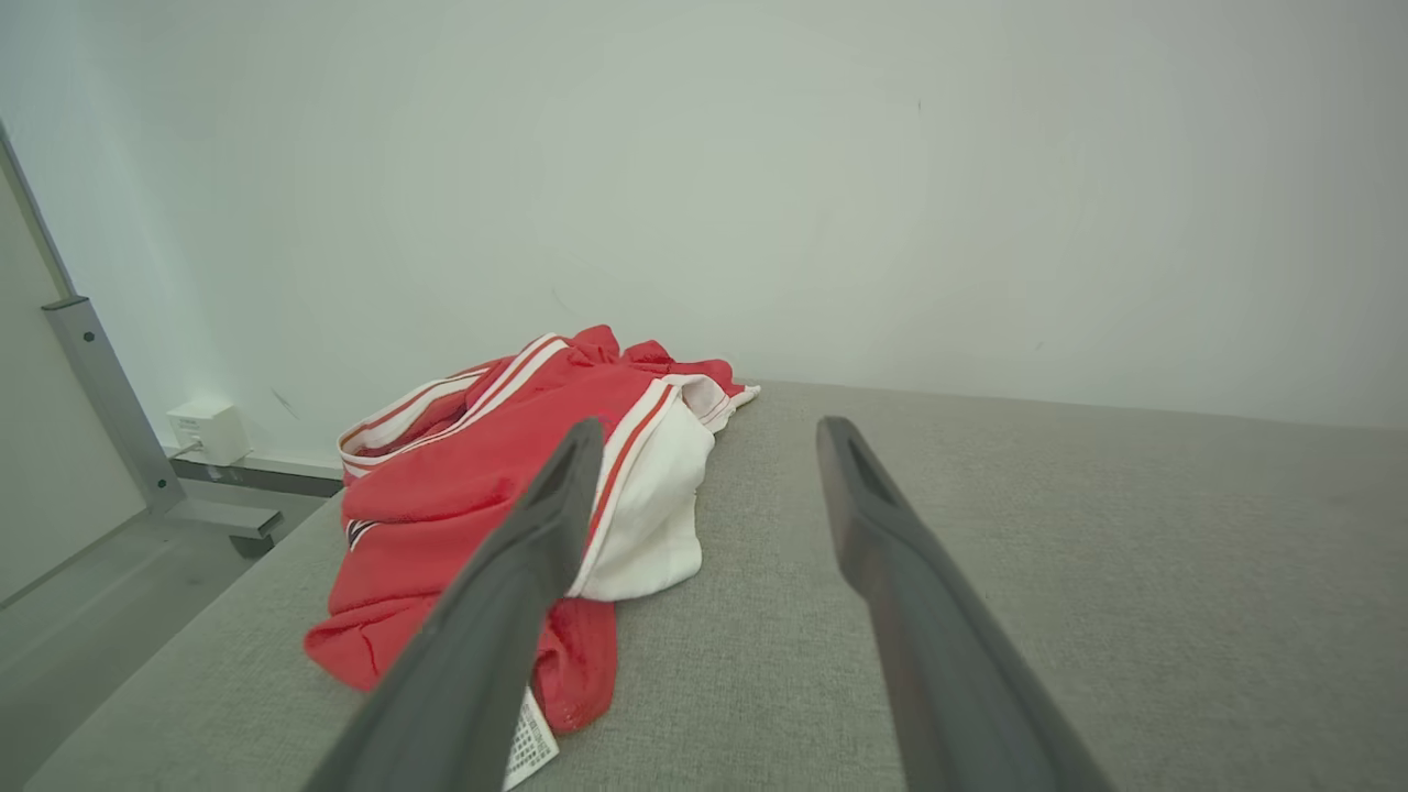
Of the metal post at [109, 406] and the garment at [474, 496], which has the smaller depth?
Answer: Looks like the garment.
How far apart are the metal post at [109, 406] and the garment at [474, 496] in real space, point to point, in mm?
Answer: Estimated: 792 millimetres.
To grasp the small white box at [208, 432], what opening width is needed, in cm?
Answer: I'd say 9.7 centimetres.
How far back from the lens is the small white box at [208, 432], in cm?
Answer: The depth is 78.1 centimetres.
